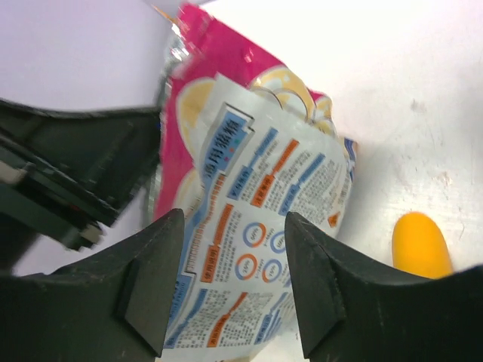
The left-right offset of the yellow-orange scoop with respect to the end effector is 20.4cm to the right.
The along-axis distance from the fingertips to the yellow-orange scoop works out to 7.1cm.
